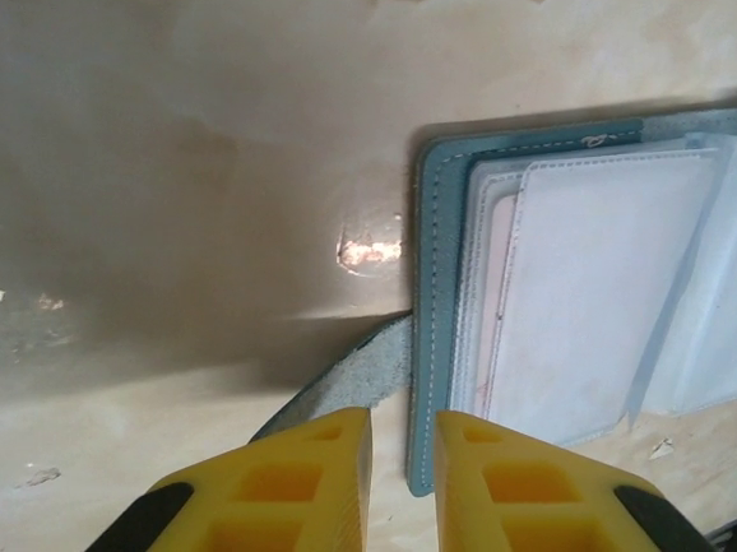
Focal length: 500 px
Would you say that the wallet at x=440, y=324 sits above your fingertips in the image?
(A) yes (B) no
A
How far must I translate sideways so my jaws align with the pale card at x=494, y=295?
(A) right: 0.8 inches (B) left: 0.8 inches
A
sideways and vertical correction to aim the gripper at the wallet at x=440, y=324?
right: 0.3 inches; up: 0.2 inches
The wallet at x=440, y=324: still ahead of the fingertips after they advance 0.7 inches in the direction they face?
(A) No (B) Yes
B
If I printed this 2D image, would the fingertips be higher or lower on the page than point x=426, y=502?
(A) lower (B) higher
B
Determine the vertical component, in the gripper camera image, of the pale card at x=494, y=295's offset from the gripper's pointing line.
up: 0.5 inches
